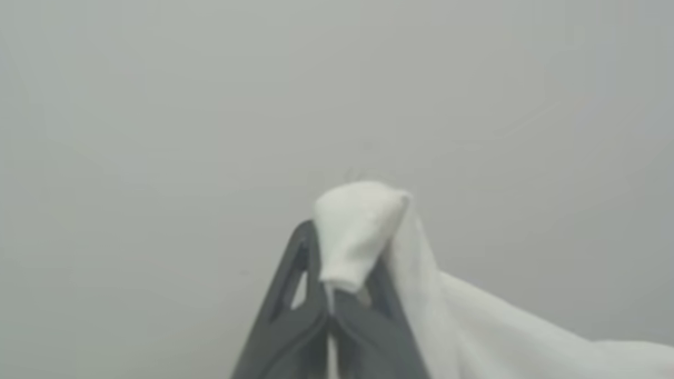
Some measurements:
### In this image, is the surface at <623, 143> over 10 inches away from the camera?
Yep

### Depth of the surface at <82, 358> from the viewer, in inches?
21.1 inches

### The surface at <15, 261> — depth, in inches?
19.7 inches

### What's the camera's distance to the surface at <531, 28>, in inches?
20.0 inches

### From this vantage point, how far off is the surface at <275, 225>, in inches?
20.6 inches

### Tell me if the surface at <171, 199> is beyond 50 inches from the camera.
Nope

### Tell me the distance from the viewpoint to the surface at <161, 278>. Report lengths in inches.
20.6 inches

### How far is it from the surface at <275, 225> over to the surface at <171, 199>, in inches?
3.8 inches

